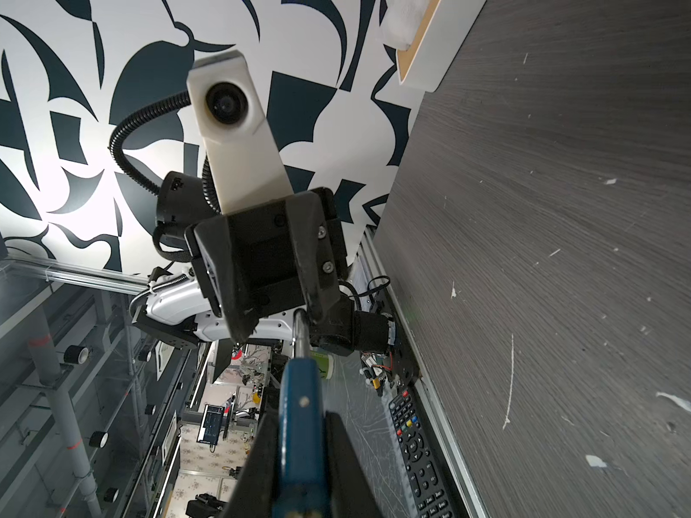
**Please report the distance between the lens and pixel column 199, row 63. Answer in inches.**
5.3 inches

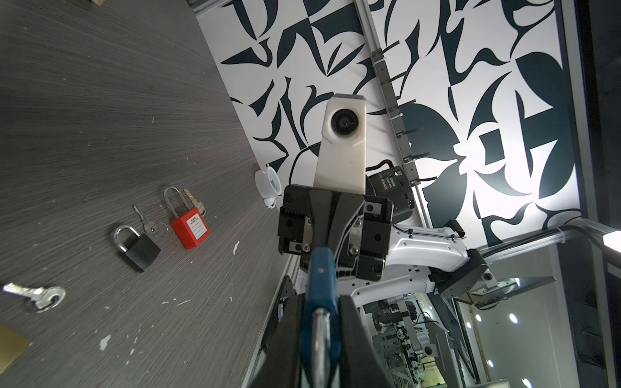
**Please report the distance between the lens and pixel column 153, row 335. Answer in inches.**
9.4 inches

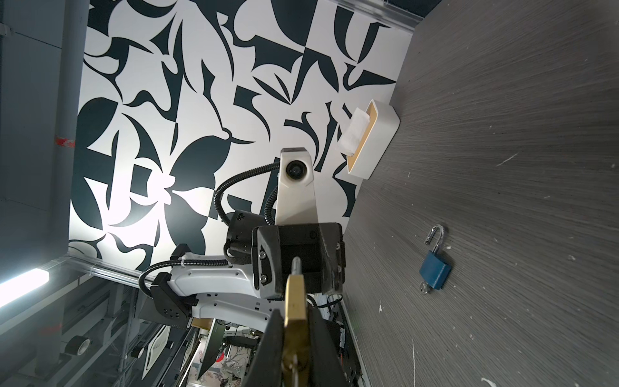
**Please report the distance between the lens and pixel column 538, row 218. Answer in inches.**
7.9 inches

